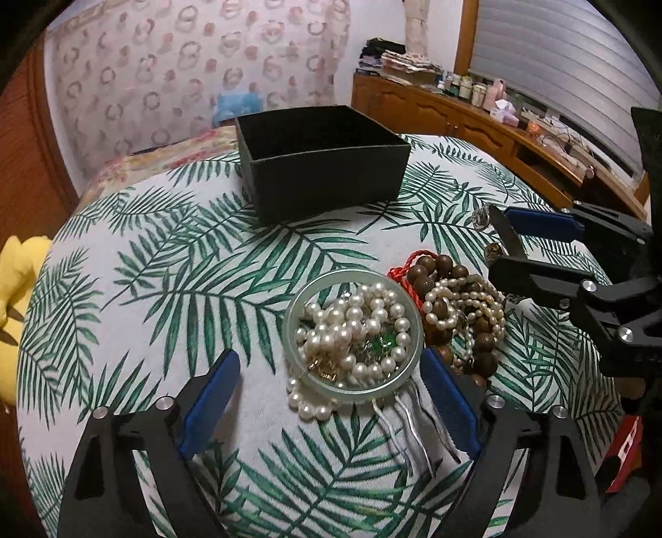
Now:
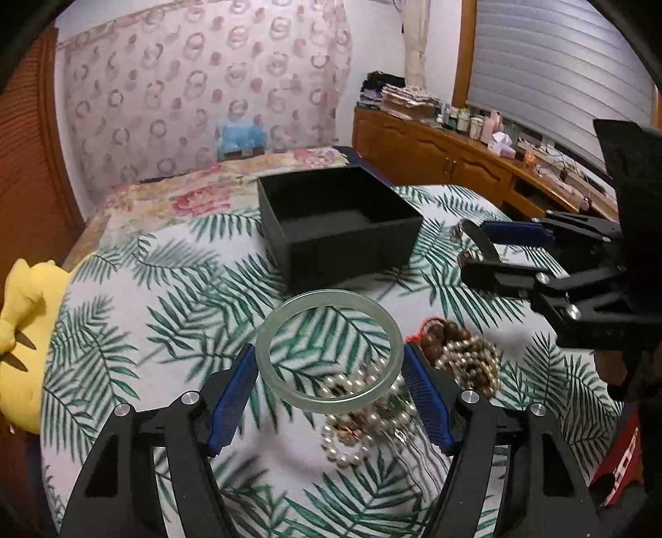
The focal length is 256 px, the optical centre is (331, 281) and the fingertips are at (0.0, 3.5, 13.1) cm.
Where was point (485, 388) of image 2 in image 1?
[488, 335]
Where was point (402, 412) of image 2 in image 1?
[386, 357]
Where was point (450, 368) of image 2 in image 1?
[443, 304]
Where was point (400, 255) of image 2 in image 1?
[386, 189]
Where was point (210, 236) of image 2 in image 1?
[188, 180]
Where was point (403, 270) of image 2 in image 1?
[391, 205]
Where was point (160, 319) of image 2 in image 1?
[128, 262]
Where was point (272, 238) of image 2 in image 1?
[245, 172]
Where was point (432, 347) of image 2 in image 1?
[422, 280]
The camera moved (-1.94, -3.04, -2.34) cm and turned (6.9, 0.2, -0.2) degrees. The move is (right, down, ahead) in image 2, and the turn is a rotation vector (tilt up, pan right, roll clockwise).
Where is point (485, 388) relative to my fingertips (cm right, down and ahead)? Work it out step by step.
In image 1: (488, 335)
Lens distortion: too large to triangulate
Depth by eye ≈ 15.1 cm
Right of the camera ≈ 11.4 cm
Down from the camera ≈ 7.9 cm
Offset = (right, down, depth) - fingertips = (11.4, 7.9, 15.1) - (0.0, 3.5, 13.1) = (11.4, 4.4, 2.0) cm
If I closed now, would that point be between the fingertips? no
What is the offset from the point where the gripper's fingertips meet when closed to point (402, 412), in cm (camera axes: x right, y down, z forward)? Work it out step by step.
In image 1: (386, 357)
Lens distortion: too large to triangulate
Depth by eye ≈ 13.7 cm
Right of the camera ≈ 4.4 cm
Down from the camera ≈ 8.0 cm
Offset = (right, down, depth) - fingertips = (4.4, 8.0, 13.7) - (0.0, 3.5, 13.1) = (4.4, 4.5, 0.6) cm
If I closed now, would that point be between the fingertips? no
